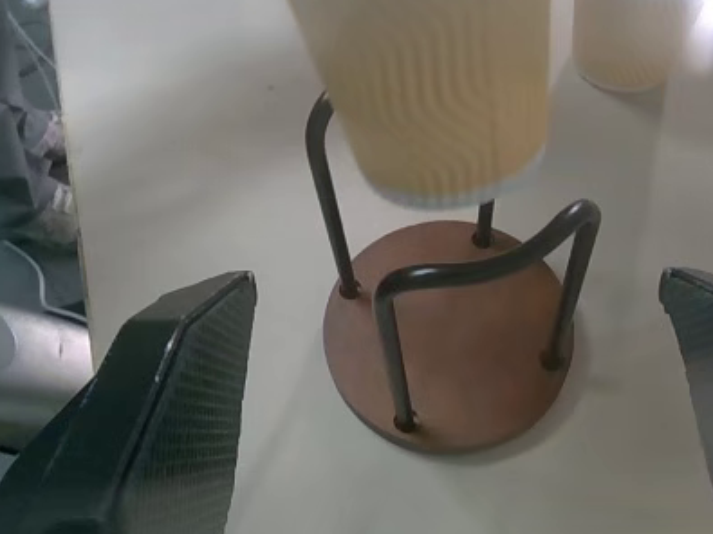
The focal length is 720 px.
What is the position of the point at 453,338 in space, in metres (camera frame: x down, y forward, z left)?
(0.029, 0.295, -0.040)

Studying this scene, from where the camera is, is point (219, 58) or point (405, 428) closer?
point (405, 428)

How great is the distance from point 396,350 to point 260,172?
0.543 feet

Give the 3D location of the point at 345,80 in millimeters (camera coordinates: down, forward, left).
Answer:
(-48, 183, 3)

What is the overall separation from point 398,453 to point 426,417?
18 mm

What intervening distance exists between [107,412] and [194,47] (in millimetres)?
371

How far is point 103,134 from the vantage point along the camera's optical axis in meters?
0.375

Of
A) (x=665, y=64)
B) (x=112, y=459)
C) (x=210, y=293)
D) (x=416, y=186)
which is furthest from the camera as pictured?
(x=665, y=64)

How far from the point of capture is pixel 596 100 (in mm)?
362

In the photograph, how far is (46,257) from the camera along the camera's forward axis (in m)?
1.158

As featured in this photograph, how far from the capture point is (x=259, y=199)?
1.146 ft

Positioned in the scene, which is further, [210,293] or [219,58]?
[219,58]

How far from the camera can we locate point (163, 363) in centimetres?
7.2

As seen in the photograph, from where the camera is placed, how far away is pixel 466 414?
0.917ft

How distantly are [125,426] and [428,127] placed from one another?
138mm

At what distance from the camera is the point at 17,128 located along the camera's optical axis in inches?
41.03

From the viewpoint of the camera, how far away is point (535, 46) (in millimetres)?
181

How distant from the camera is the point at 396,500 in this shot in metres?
0.272

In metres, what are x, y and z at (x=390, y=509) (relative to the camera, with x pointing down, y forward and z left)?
(0.090, 0.270, -0.013)

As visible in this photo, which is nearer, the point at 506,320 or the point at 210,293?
the point at 210,293

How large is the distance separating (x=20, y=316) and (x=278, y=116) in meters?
0.232

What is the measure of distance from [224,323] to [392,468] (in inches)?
8.00

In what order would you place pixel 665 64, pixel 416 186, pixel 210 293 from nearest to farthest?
1. pixel 210 293
2. pixel 416 186
3. pixel 665 64
